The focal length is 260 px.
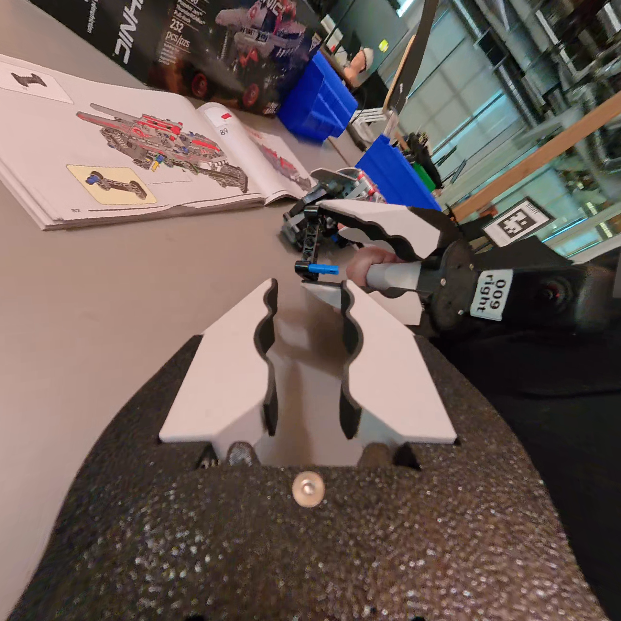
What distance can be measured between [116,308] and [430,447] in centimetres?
15.6

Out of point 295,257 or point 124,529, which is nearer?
point 124,529

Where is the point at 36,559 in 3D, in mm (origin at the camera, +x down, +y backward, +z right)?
(81, -85, -90)

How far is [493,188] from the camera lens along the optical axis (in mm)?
3283

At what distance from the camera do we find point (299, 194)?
0.38 metres

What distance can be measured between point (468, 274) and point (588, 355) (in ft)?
0.34

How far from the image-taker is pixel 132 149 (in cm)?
19.6

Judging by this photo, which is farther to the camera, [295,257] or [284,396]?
[295,257]

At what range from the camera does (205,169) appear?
0.24 meters

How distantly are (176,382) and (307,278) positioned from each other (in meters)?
0.10

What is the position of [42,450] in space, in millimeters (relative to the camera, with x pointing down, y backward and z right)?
(52, -97, -100)

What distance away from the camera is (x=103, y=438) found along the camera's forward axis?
62 millimetres

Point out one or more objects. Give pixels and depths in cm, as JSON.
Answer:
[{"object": "grey table", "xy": [101, 302], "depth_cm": 13.5}, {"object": "blue pin", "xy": [322, 268], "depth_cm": 13.9}]

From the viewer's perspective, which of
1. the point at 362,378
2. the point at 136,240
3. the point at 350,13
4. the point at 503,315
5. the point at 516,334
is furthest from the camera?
the point at 350,13

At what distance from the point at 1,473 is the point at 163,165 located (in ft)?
0.68

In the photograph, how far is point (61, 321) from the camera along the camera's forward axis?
0.394ft

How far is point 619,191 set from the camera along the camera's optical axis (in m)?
3.62

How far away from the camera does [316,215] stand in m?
0.15
